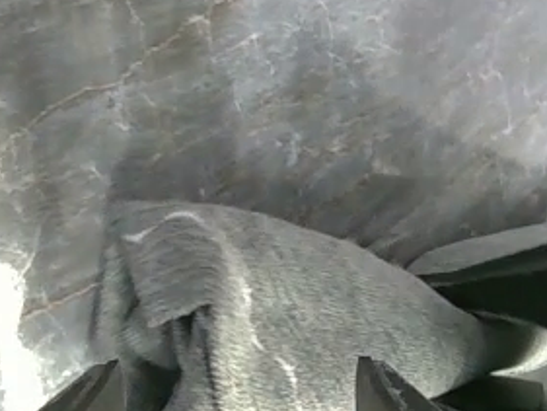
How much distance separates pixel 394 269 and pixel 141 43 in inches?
3.89

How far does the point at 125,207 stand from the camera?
0.598 ft

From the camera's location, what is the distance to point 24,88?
150 mm

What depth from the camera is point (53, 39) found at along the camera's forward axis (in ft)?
0.49

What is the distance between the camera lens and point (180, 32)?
0.17m

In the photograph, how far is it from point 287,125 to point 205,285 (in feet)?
0.16

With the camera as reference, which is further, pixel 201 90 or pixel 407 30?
pixel 407 30

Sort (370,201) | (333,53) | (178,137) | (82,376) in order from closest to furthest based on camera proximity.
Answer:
1. (82,376)
2. (178,137)
3. (333,53)
4. (370,201)

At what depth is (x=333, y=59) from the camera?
0.673ft

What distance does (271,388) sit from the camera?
19.3cm

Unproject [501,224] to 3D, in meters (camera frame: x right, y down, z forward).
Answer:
(0.095, 0.009, 0.324)

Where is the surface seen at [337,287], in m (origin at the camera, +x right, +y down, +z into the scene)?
(0.017, 0.022, 0.200)

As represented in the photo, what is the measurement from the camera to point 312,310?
7.67 inches

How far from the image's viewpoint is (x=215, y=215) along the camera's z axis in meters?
0.20

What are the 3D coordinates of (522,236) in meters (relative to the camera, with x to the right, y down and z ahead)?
(0.092, 0.012, 0.286)

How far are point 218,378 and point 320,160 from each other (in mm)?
71

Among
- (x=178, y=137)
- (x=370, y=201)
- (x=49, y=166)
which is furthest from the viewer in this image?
(x=370, y=201)

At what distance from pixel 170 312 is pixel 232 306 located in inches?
0.66

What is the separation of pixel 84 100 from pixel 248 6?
0.04 metres

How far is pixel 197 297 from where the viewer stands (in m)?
0.19

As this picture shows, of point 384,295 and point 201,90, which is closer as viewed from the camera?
point 201,90

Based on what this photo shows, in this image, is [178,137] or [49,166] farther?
[178,137]

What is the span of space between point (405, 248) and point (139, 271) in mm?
121
